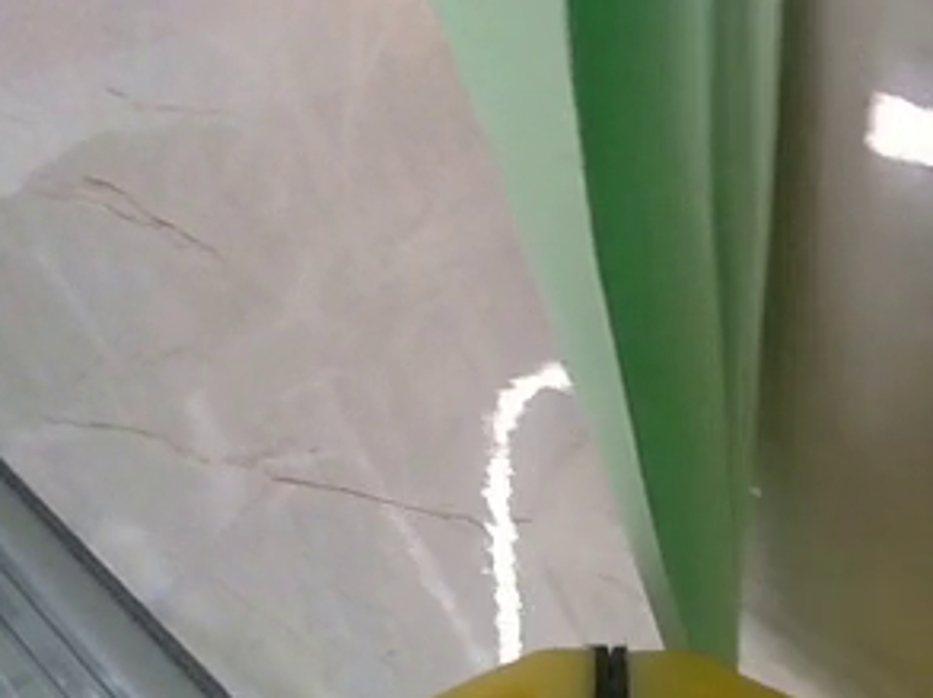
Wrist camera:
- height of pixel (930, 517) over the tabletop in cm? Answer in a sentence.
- Pixel (930, 517) is 0.0 cm above the tabletop.
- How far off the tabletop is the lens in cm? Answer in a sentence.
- The lens's height over the tabletop is 6.0 cm.
